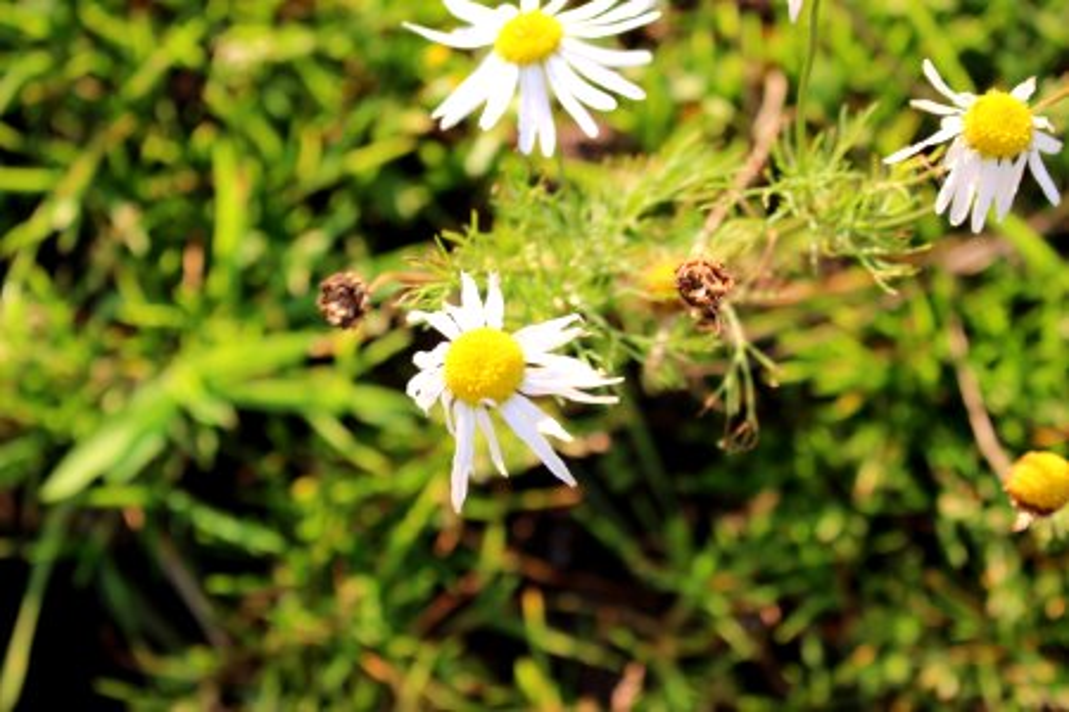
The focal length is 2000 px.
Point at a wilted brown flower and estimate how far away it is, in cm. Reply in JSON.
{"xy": [704, 285], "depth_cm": 20.7}
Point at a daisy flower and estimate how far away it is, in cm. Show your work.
Location: (500, 378)
Edge pixels: (435, 312), (573, 485)
Span in pixels = sqrt((573 - 435)**2 + (485 - 312)**2) = 221 px
Actual span ~ 2.3 cm
Depth = focal length * actual span / span in pixels = 2000 * 2.3 / 221 = 20.8 cm
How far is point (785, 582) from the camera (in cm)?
30.9
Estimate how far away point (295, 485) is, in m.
0.317
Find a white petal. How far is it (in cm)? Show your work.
Location: (462, 454)
Edge pixels: (459, 511), (466, 404)
Span in pixels = sqrt((466 - 459)**2 + (511 - 404)**2) = 107 px
Actual span ~ 1.1 cm
Depth = focal length * actual span / span in pixels = 2000 * 1.1 / 107 = 20.6 cm
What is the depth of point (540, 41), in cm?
22.5
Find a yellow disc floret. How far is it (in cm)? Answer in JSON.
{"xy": [483, 366], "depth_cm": 21.1}
